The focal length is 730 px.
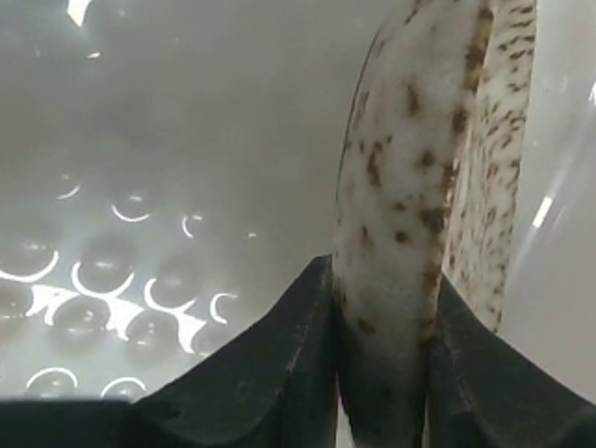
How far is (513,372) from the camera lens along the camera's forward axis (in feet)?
0.28

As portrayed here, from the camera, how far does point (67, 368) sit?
0.18 m

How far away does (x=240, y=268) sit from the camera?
19.2cm

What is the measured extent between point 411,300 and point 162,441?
0.06 meters

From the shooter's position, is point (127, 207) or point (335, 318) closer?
point (335, 318)

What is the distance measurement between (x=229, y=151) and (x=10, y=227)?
0.166ft

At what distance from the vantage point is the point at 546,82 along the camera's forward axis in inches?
8.33

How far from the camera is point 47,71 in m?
0.15

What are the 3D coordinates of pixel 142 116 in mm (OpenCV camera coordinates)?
(-34, -24, 166)

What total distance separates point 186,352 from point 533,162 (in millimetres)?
119

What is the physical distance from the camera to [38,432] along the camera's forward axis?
0.115 ft

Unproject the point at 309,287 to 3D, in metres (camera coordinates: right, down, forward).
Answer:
(0.002, 0.011, 0.126)

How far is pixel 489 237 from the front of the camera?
0.653 ft

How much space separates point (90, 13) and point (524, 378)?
116mm

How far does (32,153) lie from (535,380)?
0.389 ft

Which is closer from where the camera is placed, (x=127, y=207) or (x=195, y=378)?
(x=195, y=378)

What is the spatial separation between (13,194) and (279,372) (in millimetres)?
97

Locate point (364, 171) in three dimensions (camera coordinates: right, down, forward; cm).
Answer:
(0.9, -0.7, 9.9)

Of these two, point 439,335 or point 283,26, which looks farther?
point 283,26

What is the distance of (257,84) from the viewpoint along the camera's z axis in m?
0.17

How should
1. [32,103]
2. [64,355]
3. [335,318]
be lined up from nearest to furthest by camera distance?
[335,318], [32,103], [64,355]

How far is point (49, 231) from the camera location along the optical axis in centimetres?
16.9

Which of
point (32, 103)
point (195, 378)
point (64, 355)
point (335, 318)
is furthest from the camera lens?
point (64, 355)
